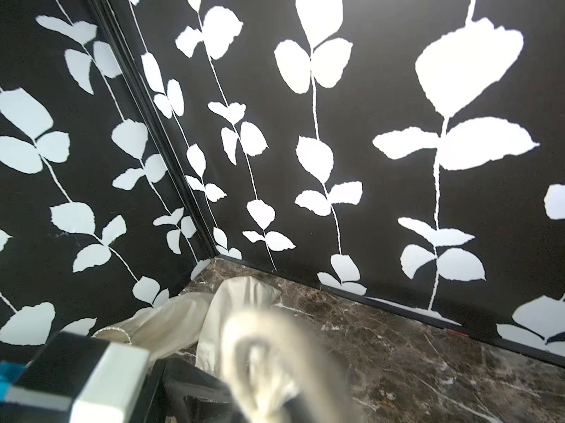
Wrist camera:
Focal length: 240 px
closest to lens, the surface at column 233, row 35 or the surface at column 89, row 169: The surface at column 233, row 35.
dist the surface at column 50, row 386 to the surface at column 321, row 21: 18.9 inches.
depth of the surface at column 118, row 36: 24.0 inches.
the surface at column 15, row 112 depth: 18.7 inches.
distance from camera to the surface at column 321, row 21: 15.2 inches.
